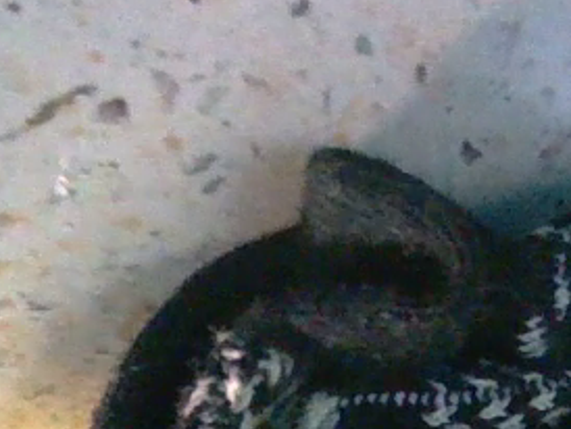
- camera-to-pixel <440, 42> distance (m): 0.071
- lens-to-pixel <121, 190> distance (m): 0.066
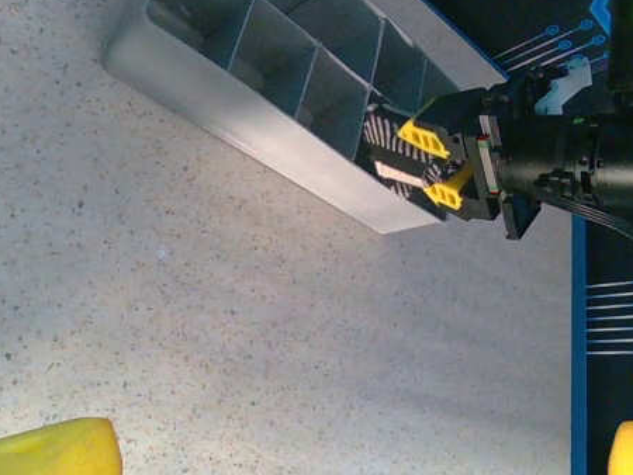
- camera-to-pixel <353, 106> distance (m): 0.472
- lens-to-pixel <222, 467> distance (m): 0.410
